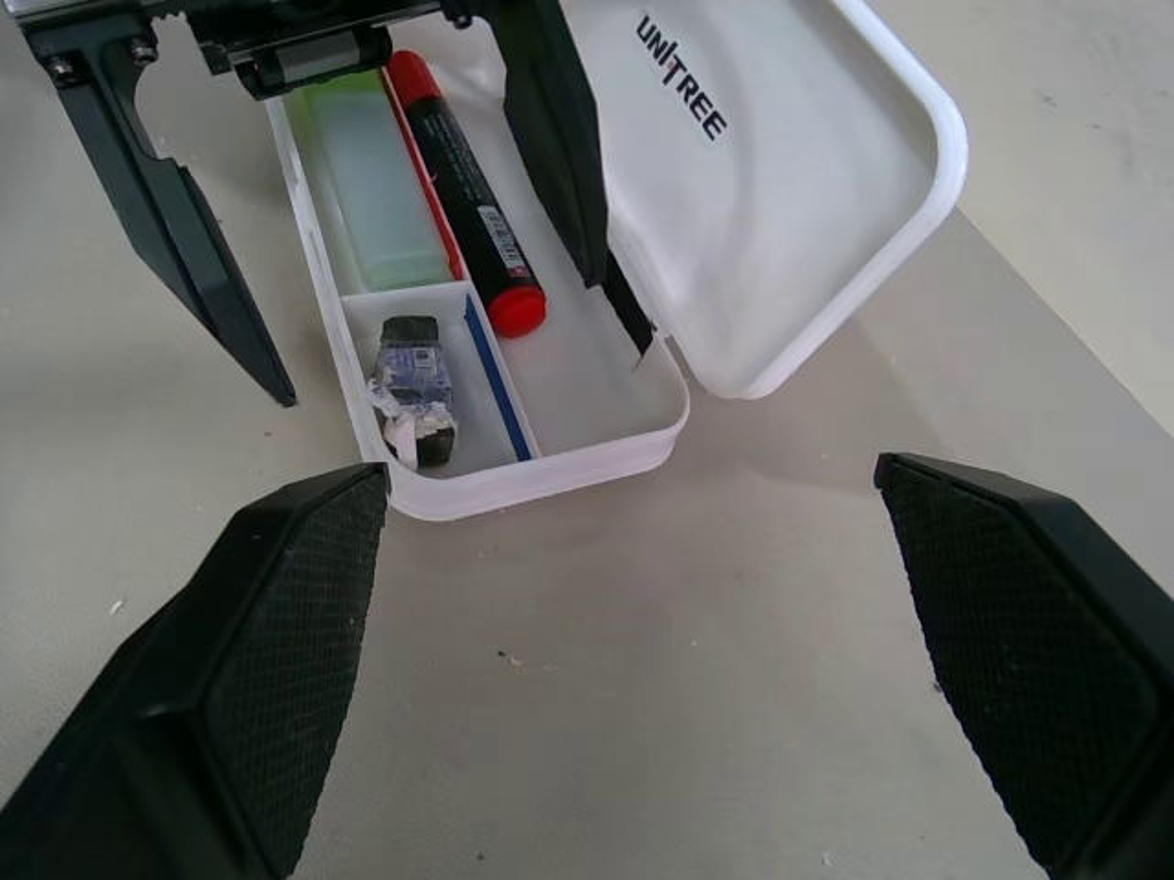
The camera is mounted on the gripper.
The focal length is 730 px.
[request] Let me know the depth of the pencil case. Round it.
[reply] about 0.21 m
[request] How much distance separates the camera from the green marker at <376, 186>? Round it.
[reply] about 0.22 m
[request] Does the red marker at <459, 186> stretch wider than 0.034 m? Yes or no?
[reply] no
